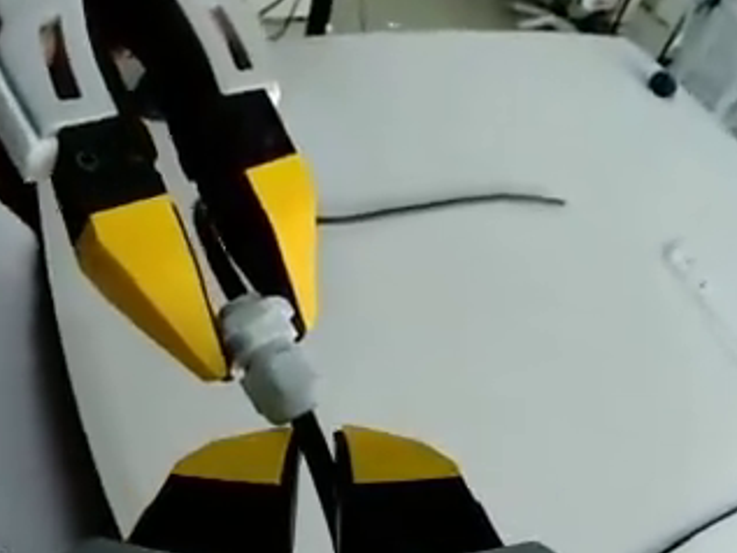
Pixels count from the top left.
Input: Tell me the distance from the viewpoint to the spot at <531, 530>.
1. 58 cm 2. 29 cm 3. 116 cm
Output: 2
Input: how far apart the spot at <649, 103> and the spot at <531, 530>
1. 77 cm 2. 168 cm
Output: 1
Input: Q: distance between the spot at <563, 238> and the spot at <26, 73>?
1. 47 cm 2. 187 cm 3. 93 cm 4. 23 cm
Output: 1
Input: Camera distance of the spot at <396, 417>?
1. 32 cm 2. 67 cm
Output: 1
